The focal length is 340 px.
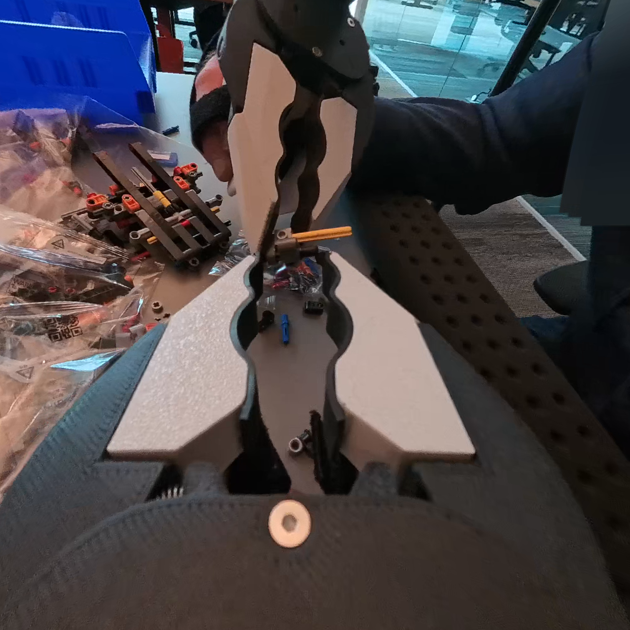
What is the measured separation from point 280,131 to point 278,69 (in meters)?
0.033

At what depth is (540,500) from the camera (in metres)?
0.061

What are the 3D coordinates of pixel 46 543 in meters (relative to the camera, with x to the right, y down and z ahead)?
(-0.041, 0.034, 0.051)

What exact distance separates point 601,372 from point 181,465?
1.247 ft

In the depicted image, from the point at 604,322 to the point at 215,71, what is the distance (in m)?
0.367

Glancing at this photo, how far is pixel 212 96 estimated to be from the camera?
0.535 ft

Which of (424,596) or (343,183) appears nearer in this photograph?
(424,596)

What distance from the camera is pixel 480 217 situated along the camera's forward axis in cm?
177.7

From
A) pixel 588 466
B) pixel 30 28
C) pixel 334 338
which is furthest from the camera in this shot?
pixel 30 28

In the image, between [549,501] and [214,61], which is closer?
[549,501]

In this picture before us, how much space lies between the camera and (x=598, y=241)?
0.317 meters

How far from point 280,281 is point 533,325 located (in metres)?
0.365

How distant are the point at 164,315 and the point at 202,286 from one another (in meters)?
0.039

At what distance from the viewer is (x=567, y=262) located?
1.665 meters

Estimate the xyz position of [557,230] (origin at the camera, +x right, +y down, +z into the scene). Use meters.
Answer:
(1.260, -0.466, 1.835)

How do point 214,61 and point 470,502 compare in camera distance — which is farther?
point 214,61

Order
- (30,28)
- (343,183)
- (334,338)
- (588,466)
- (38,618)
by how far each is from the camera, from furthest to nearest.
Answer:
1. (30,28)
2. (588,466)
3. (343,183)
4. (334,338)
5. (38,618)

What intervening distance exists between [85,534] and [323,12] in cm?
23.6

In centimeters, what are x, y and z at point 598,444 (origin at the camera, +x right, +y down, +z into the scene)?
(17.0, 7.6, 22.4)

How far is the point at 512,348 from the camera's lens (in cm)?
25.6

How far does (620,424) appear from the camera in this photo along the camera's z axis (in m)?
0.287

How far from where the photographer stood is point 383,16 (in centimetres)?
352.9

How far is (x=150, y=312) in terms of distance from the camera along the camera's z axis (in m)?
0.236
